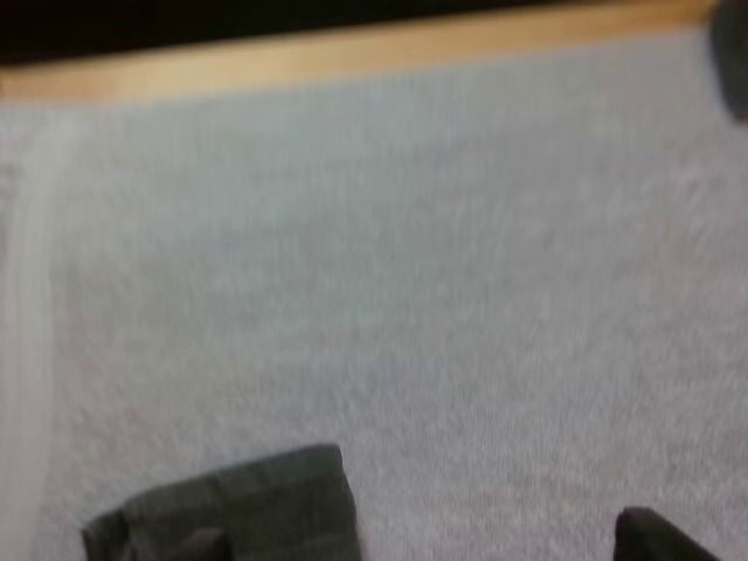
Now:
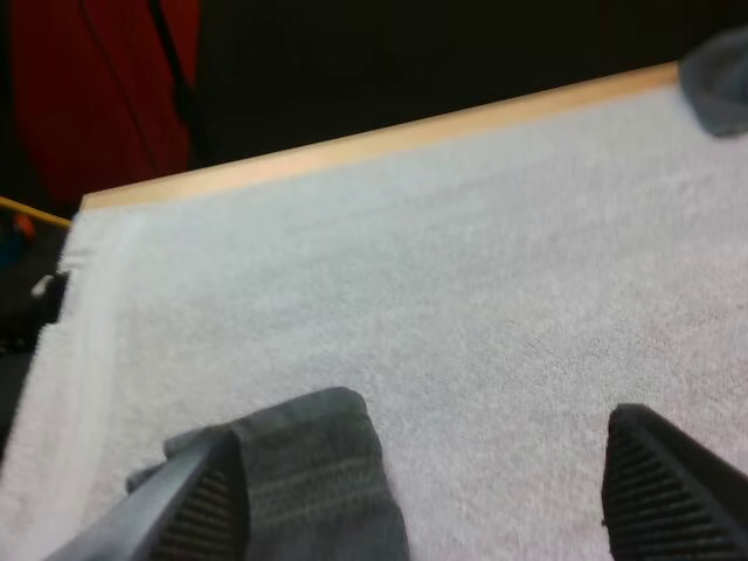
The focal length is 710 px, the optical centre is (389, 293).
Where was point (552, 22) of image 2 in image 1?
out of view
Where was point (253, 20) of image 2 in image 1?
out of view
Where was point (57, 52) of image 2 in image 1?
out of view
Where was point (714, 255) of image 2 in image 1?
[718, 292]
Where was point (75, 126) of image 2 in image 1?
out of view
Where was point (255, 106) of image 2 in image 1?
out of view
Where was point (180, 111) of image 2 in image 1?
out of view
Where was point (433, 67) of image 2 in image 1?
out of view
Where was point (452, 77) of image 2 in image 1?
out of view
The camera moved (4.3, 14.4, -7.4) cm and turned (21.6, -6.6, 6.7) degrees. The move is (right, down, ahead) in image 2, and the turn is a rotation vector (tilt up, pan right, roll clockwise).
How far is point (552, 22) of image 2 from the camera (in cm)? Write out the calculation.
Same point in image 1: out of view, so can't triangulate
Estimated depth ≈ 103.5 cm
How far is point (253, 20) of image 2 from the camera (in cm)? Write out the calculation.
Same point in image 1: out of view, so can't triangulate
Estimated depth ≈ 101.4 cm
